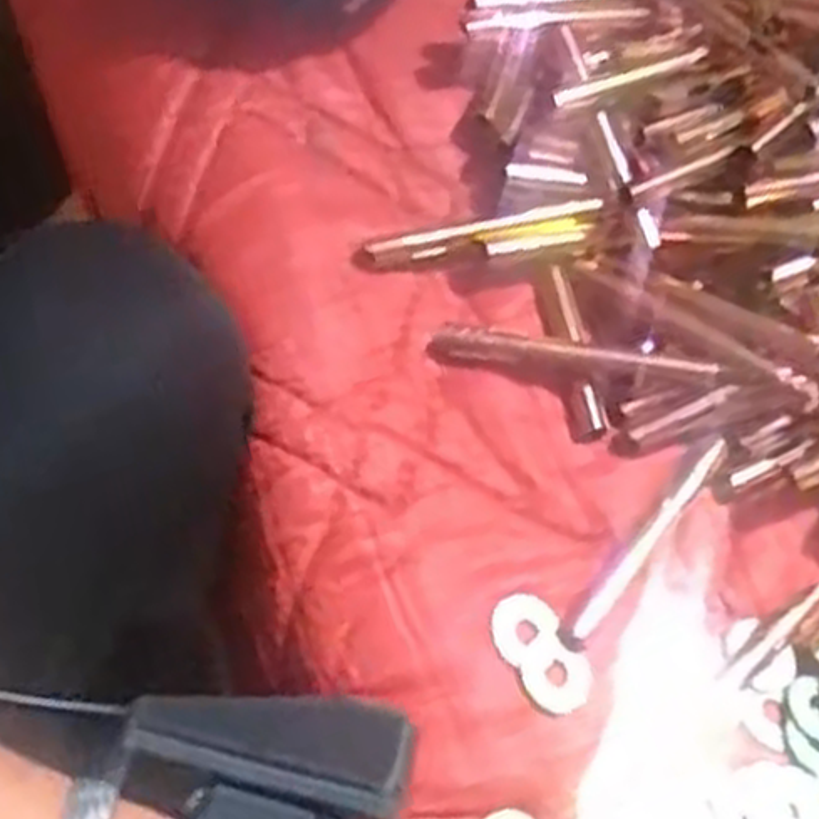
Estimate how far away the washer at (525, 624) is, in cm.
38.7
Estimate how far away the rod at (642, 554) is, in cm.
40.8
